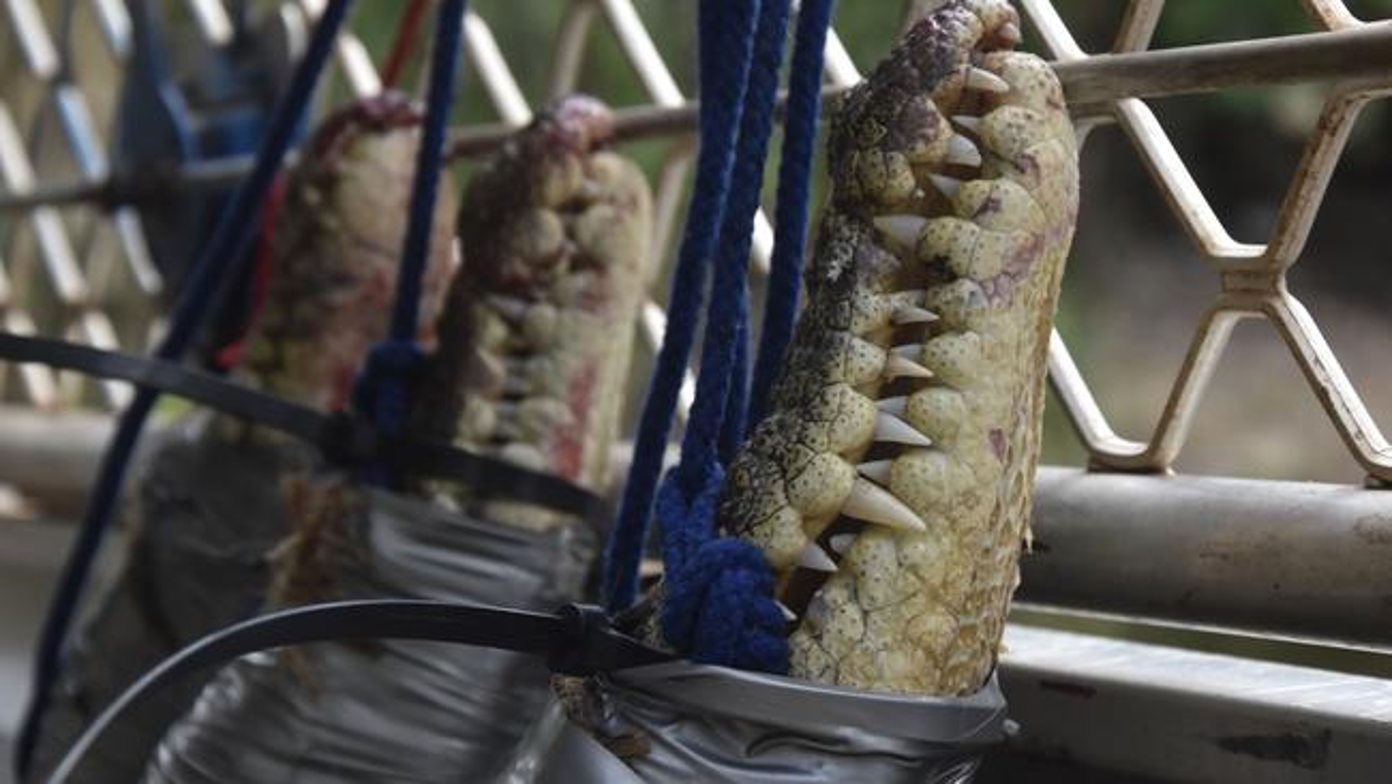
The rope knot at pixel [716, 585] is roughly 3.7 cm across.
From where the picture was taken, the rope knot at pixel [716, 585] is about 91.2 cm away.
